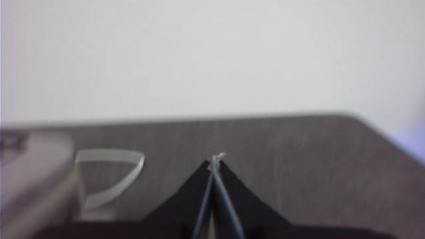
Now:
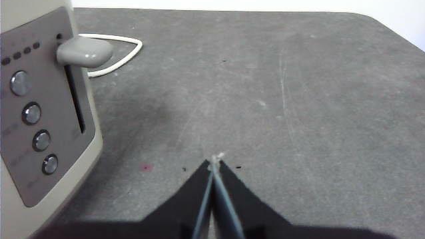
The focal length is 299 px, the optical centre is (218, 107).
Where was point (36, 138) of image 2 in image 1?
out of view
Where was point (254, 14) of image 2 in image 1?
[248, 120]
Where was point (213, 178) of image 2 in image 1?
on the gripper
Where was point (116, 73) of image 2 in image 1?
[118, 198]
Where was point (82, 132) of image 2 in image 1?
out of view
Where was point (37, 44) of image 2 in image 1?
hidden
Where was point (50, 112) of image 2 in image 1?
out of view
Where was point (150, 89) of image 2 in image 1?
hidden
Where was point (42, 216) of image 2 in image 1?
out of view
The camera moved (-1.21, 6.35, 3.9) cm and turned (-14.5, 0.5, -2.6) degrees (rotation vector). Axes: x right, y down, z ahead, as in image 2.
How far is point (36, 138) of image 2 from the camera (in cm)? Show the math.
Same point in image 1: out of view, so can't triangulate
Depth by eye ≈ 18.8 cm
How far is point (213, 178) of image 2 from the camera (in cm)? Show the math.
Same point in image 1: it moves with the camera, so can't triangulate
Depth by eye ≈ 11.0 cm
